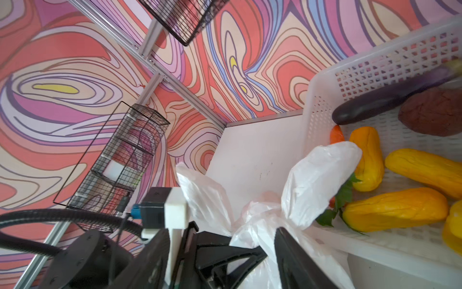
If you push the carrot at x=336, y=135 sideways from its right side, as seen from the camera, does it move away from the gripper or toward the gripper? toward the gripper
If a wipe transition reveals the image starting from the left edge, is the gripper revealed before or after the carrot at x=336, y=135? before
